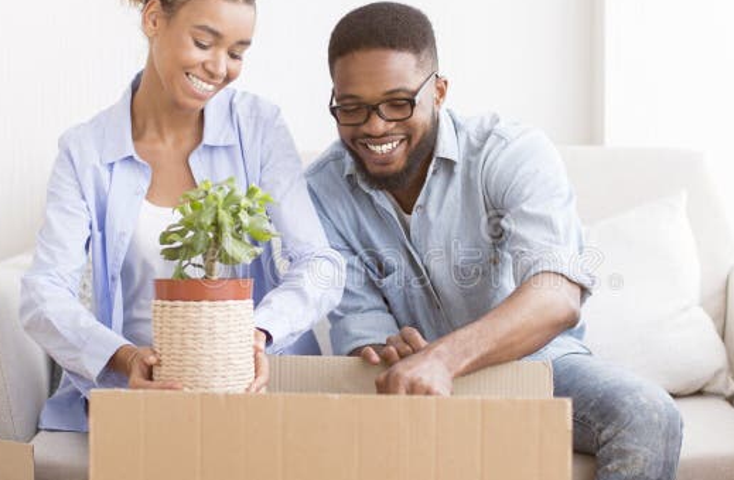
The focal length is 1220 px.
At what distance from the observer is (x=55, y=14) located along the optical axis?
100 inches

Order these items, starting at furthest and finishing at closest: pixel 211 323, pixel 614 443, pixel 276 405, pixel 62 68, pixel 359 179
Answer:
pixel 62 68 > pixel 359 179 > pixel 614 443 > pixel 211 323 > pixel 276 405

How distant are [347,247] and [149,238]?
0.32 metres

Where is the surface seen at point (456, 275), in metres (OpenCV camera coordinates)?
(0.14, 0.06, 1.94)

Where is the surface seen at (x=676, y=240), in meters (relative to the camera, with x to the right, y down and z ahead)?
(0.58, 0.00, 2.26)

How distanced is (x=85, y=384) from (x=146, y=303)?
0.16 meters

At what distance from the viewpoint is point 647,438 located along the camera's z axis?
1670 millimetres

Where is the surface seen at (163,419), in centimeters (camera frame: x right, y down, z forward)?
(-19, 17, 114)

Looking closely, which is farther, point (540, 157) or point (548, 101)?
point (548, 101)

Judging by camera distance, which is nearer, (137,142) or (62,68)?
(137,142)

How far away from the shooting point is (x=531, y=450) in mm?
1100

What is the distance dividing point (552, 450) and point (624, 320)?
1125 millimetres

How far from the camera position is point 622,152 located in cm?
241

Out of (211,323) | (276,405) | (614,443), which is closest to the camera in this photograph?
(276,405)

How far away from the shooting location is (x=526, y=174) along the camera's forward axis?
6.26 ft

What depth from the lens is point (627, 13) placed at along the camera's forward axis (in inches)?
103

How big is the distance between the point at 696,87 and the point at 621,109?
0.56 ft

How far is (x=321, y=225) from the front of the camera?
198 cm

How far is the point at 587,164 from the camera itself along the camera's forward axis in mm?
2390

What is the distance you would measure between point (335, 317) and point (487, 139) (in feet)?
1.25

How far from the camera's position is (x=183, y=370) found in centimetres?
139

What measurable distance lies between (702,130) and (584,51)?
0.31 metres

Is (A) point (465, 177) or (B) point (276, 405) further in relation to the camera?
(A) point (465, 177)
